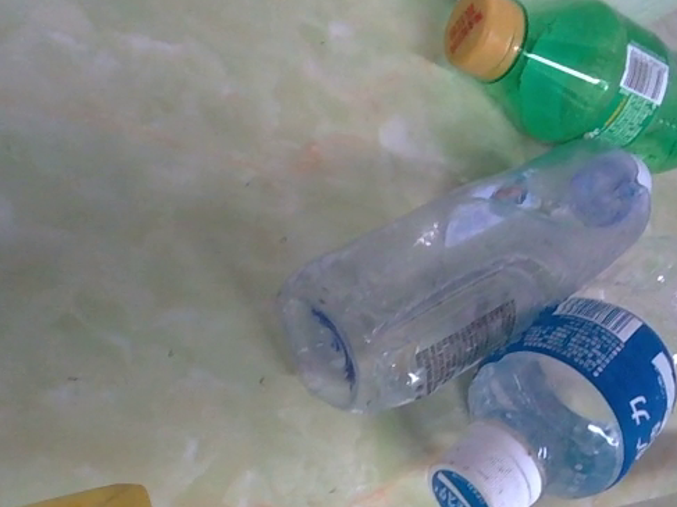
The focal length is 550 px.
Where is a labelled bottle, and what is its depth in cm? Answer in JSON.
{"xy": [403, 309], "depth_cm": 14.7}
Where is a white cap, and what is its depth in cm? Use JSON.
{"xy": [487, 482], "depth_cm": 16.0}
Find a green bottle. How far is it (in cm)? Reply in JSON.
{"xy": [573, 70], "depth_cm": 22.1}
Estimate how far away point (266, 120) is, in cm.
18.9
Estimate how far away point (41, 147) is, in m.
0.15
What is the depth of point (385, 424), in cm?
19.6
